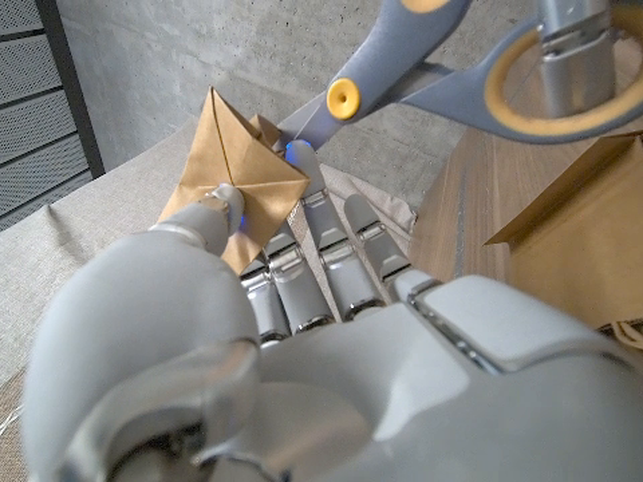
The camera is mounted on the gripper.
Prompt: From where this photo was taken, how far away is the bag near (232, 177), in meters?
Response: 0.119 m

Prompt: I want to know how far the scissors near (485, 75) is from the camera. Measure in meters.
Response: 0.123 m

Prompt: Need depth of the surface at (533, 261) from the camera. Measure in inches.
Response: 11.0 in

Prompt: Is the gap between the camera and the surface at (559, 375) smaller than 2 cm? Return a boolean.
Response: false

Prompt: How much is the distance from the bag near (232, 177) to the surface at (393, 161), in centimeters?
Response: 94.8 cm

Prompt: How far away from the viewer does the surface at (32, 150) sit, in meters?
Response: 1.125 m

